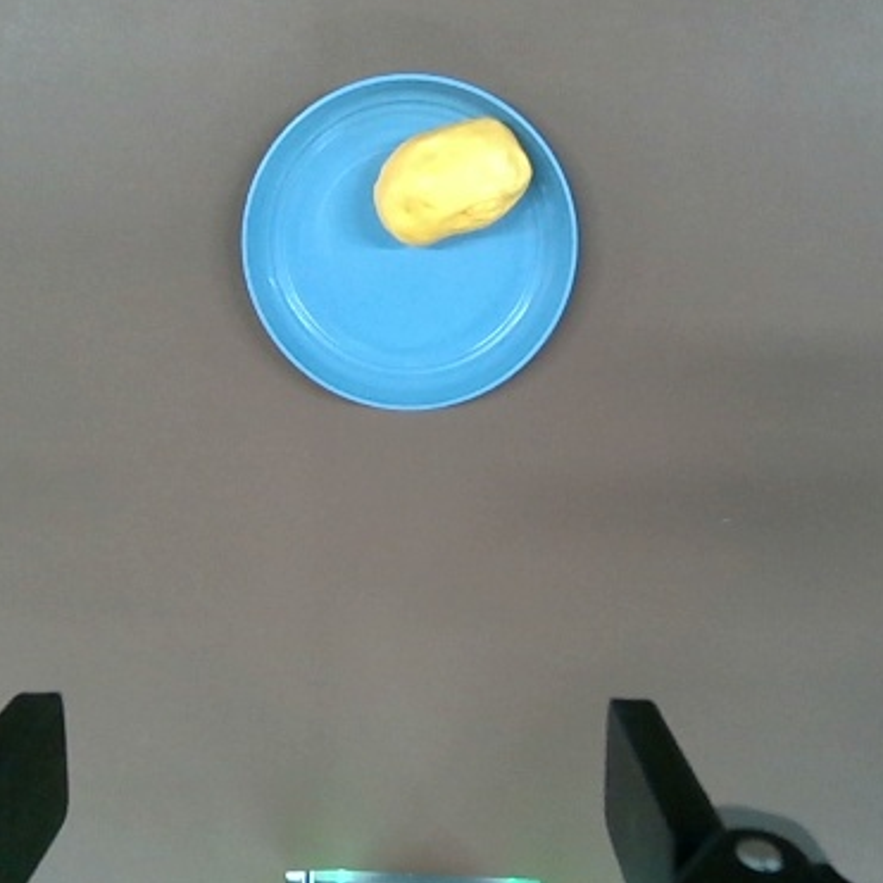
tcp to the blue plate @ (386, 322) along the approach axis, how far
(Unit: centimetres)
around 41.5 cm

What's the gripper-frame vertical offset between the gripper's line and the blue plate @ (386, 322)? (Unit: centimetres)
up 5.0 cm

